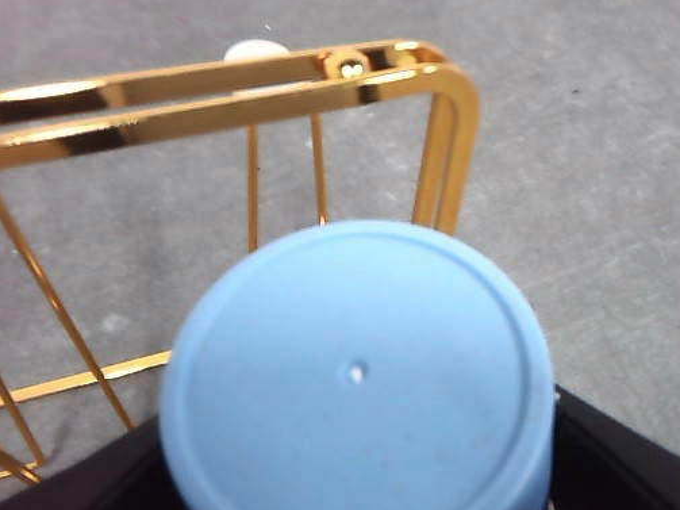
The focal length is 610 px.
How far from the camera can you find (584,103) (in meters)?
0.424

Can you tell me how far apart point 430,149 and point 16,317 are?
0.744ft

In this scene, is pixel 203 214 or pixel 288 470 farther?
pixel 203 214

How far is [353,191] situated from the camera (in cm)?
36.2

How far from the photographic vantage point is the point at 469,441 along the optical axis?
0.264ft

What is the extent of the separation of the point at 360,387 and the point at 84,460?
0.150 ft

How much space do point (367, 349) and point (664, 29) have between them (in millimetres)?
520

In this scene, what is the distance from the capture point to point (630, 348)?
287mm

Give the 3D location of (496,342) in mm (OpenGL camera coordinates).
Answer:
(23, -13, -89)

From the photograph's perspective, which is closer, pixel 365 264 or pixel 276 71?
pixel 365 264

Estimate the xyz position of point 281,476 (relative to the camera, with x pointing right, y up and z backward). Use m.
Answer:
(-0.008, -0.029, -0.080)

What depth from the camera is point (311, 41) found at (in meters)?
0.474

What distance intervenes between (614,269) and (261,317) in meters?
0.276

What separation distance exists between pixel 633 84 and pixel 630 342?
0.236 meters

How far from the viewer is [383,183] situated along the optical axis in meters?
0.367

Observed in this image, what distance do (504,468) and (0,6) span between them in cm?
55.1

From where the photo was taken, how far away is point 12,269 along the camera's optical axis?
319 mm

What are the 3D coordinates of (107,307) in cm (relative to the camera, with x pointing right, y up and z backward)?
(-11.1, -2.6, -30.3)

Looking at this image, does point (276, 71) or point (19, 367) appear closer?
point (276, 71)

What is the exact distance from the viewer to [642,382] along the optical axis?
0.275 meters

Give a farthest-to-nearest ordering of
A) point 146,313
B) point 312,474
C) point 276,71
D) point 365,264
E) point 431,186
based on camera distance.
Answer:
point 146,313, point 431,186, point 276,71, point 365,264, point 312,474

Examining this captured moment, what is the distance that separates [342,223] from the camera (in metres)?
0.106

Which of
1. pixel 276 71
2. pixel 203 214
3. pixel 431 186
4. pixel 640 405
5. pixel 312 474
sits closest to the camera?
pixel 312 474
